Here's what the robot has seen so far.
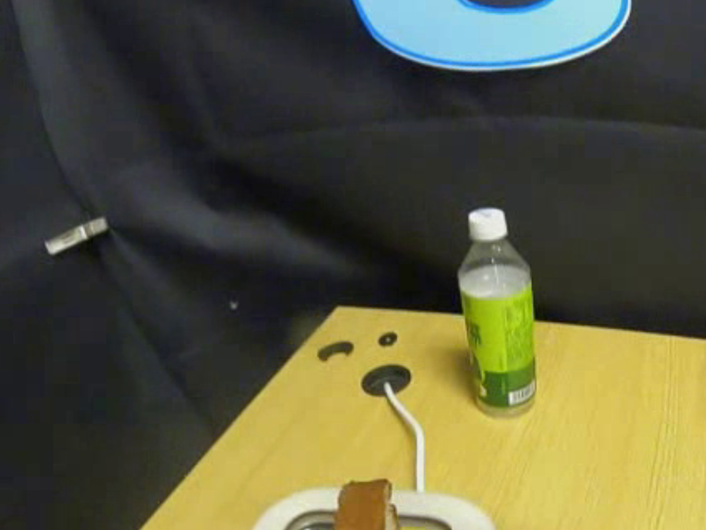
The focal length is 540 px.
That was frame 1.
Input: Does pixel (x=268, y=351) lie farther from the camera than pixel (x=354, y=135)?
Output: yes
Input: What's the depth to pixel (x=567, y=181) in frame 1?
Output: approx. 580 mm
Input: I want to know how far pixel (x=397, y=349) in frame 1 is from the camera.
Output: approx. 672 mm
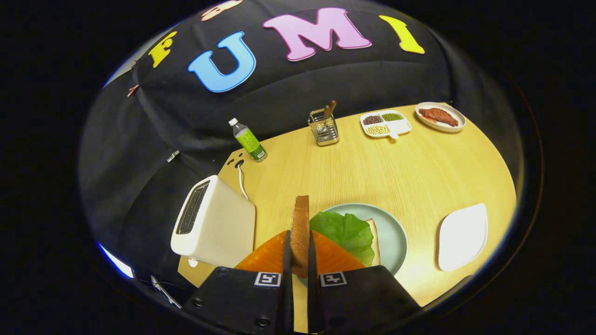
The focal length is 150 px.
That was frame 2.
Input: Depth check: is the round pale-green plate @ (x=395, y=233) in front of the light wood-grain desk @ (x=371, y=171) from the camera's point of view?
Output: yes
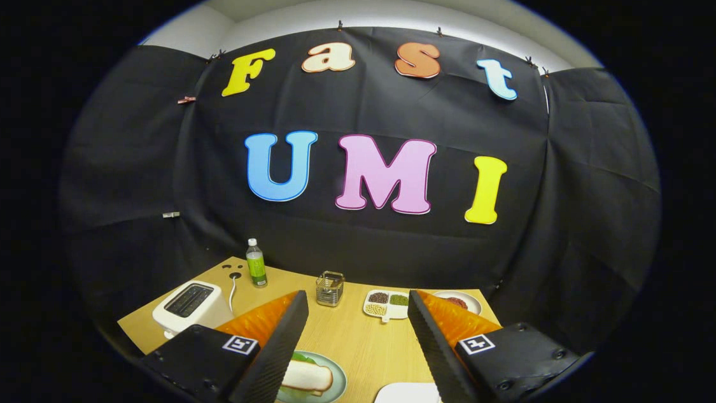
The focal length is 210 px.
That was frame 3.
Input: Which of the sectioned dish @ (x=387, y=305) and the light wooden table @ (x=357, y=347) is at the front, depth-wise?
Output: the light wooden table
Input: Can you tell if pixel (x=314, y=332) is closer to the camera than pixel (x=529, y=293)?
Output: yes
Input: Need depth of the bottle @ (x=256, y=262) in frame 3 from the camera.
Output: approx. 658 mm
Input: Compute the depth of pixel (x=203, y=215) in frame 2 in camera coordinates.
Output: approx. 217 mm
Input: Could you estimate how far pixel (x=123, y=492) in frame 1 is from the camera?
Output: approx. 789 mm
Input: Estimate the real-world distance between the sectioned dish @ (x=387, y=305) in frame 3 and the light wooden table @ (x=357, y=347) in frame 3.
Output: approx. 205 mm
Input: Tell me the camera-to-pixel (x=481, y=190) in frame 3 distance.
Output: approx. 731 mm
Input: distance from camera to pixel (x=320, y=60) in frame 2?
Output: approx. 427 mm
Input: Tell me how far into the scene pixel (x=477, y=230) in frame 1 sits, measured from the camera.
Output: approx. 452 mm
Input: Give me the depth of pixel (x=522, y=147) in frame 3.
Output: approx. 685 mm
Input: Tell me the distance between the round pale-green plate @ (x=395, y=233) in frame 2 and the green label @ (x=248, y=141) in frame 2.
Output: approx. 557 mm
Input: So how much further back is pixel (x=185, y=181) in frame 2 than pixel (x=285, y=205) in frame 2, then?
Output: approx. 422 mm
